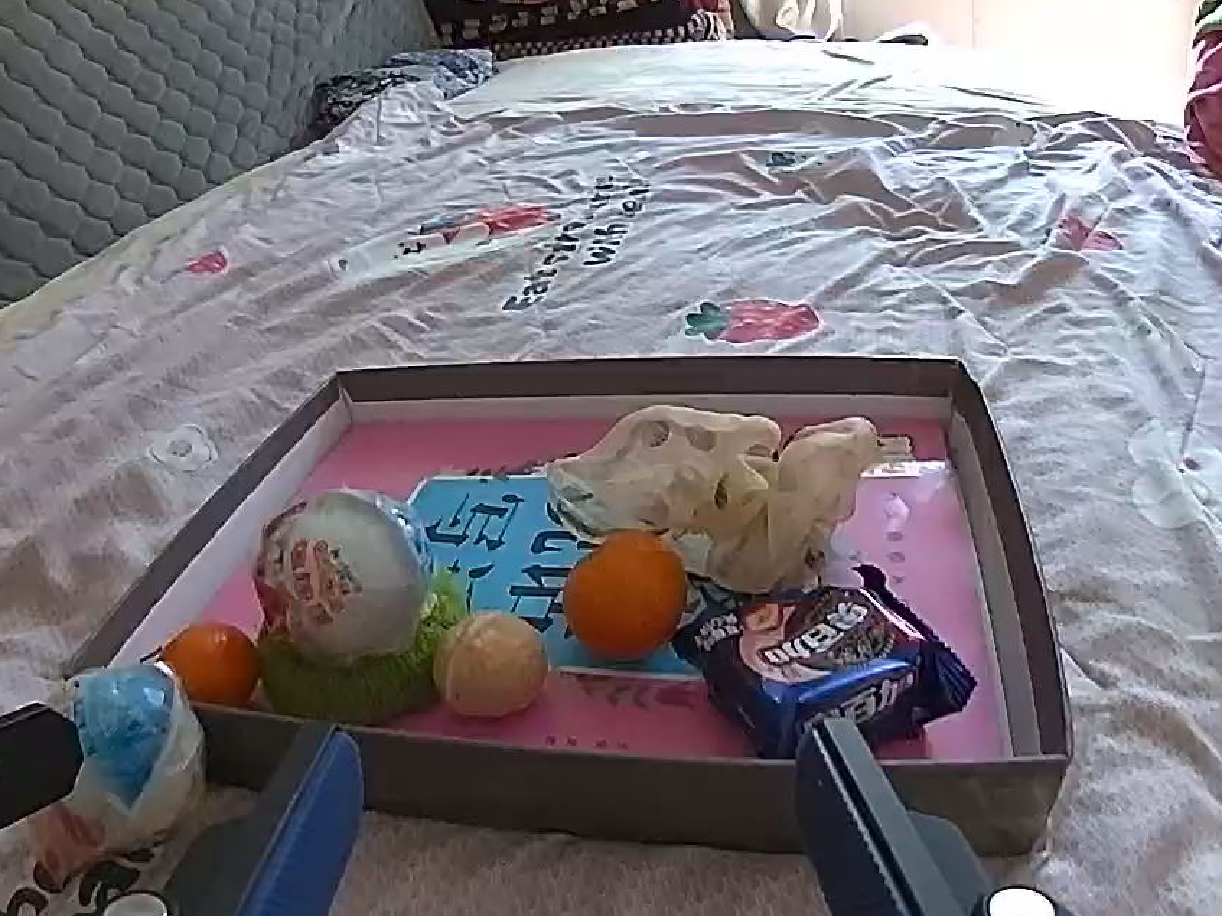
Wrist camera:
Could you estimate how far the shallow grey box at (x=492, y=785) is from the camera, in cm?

About 22.3 centimeters from the camera.

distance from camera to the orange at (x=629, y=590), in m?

The orange at (x=629, y=590) sits about 0.263 meters away.

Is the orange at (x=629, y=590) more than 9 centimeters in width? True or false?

false

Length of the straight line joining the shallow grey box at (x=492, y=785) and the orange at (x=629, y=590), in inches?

Roughly 2.9 inches in a straight line.

